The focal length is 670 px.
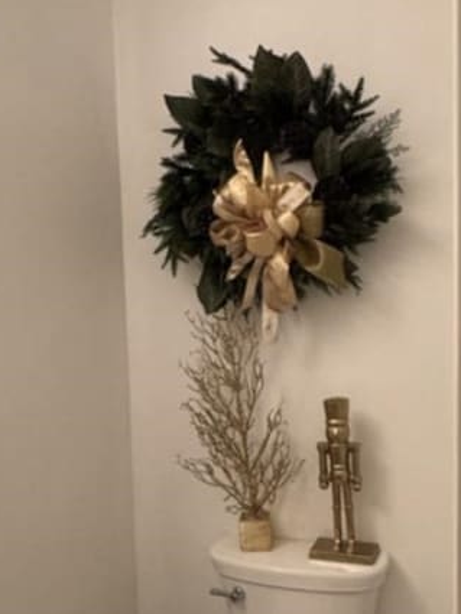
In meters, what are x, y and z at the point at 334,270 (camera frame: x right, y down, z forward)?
(0.24, -0.08, 1.56)

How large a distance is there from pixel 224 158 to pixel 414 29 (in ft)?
1.71

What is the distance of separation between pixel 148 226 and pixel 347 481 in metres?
0.82

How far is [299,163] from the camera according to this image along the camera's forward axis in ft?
5.53

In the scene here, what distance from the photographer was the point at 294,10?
1.72m

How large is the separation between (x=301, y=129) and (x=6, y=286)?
2.53ft

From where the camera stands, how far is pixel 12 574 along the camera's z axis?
137cm

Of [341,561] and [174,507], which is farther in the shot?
[174,507]

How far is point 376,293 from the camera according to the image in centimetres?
167

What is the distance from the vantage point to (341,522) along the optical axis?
1.62 m

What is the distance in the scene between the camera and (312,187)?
1.63 meters

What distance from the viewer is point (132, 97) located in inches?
73.8

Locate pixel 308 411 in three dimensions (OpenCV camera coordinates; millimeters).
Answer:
(201, 273, 1729)

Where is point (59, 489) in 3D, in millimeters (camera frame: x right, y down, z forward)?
(-411, 439, 1551)

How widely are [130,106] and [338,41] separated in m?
0.58

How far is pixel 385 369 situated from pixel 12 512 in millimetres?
943

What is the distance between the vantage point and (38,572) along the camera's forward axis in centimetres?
145

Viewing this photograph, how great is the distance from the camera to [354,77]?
167 cm

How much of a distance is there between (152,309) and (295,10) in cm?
84
